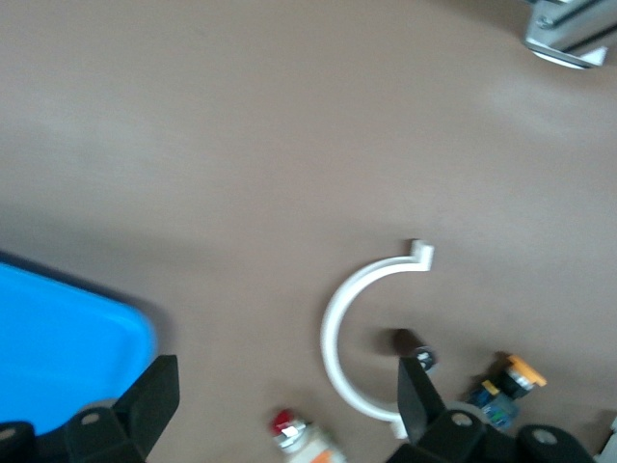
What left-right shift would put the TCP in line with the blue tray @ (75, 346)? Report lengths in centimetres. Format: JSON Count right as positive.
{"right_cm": -21.5}

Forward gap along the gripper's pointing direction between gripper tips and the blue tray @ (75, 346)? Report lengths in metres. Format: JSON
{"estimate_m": 0.184}

